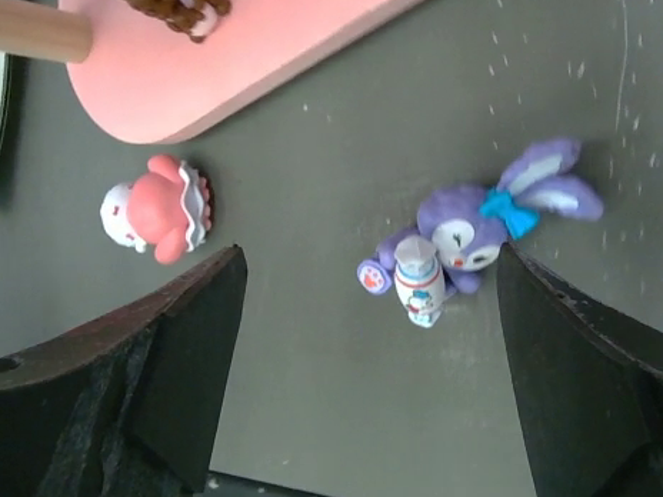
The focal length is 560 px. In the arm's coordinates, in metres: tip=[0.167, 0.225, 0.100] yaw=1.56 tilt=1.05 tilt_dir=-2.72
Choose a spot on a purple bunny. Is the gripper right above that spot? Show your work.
Purple bunny: at (466, 220)
Where the gripper would land: (474, 245)
Error right in the picture ≈ -0.002 m
Error up in the picture ≈ 0.008 m
Picture right, in the arm's axes = (cos(yaw), sin(yaw)) = (cos(1.56), sin(1.56)) = (0.011, 1.000)
Picture up, in the arm's axes = (-sin(yaw), cos(yaw)) = (-1.000, 0.011)
Move = error right × picture right + error up × picture up = -0.002 × (0.011, 1.000) + 0.008 × (-1.000, 0.011) = (-0.008, -0.002) m
New position = tip + move = (0.167, 0.225) + (-0.008, -0.002) = (0.159, 0.223) m
Length of the move = √((-0.008)² + (-0.002)²) = 0.008 m
Lined up (within 0.02 m)? 0.008 < 0.02, so yes
